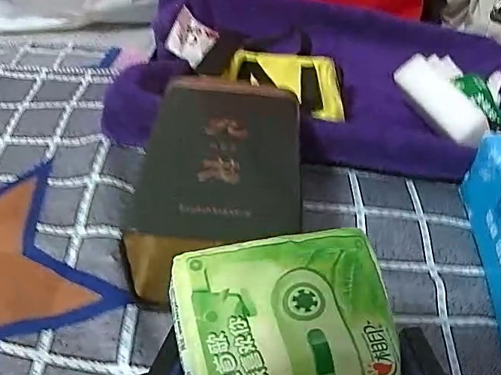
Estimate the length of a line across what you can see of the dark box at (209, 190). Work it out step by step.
True size ≈ 7.8 cm
Endpoints: (132, 193), (301, 187)
Size in the image = √((301 − 132)² + (193 − 187)²) = 169 px
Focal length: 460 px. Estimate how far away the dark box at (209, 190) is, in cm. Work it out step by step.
Distance from the camera = focal length × true size / size in the image = 460 × 7.8 / 169 = 21.2 cm
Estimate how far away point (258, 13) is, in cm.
42.0
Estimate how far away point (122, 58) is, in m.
0.367
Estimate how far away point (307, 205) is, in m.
0.291
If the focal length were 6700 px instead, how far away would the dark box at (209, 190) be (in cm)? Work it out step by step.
Distance from the camera = focal length × true size / size in the image = 6700 × 7.8 / 169 = 309.2 cm
